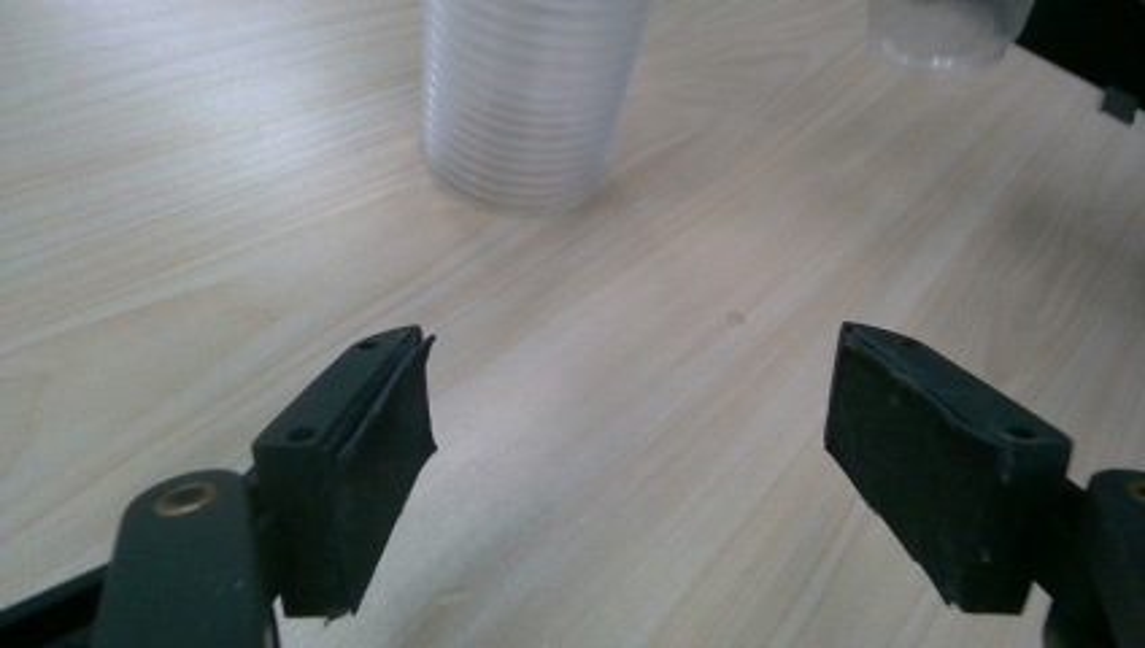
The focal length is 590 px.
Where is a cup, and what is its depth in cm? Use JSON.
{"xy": [530, 60], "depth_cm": 16.7}
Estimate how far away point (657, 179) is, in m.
0.243
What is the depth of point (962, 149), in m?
0.312
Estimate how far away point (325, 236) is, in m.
0.190
